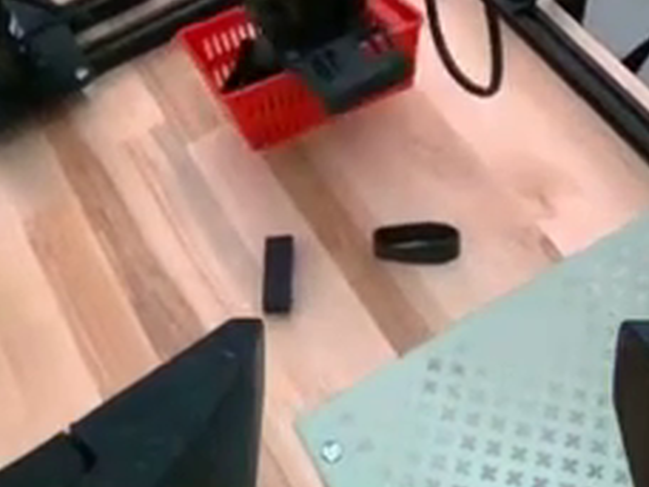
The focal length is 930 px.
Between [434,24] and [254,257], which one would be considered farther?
[254,257]

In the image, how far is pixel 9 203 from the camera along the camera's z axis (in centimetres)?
69.5

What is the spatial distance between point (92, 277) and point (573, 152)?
353 millimetres

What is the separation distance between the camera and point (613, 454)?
1.341ft

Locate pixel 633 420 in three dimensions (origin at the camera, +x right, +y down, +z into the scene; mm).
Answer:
(33, 19, 100)

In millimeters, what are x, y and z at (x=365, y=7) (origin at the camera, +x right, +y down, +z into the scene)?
(25, -141, 545)

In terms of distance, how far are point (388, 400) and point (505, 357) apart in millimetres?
59

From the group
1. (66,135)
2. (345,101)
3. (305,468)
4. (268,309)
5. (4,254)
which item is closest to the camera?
(345,101)

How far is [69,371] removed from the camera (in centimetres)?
61.6

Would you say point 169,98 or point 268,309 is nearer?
point 268,309

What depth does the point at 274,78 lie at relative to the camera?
61.9cm

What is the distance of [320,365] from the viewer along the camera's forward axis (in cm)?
59.8

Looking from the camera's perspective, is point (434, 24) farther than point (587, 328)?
Yes

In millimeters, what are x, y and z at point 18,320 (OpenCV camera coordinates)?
(-209, 52, 642)

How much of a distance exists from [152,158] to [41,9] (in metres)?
0.161

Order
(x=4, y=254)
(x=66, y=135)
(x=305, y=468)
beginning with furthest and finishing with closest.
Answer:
(x=66, y=135)
(x=4, y=254)
(x=305, y=468)

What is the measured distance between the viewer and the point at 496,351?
0.441 m

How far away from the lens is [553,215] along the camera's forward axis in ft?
2.087

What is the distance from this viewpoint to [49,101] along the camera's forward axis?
28.94 inches

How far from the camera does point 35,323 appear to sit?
25.16 inches

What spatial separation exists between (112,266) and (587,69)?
0.377 m

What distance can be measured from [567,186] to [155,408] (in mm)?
598

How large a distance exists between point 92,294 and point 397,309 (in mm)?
210
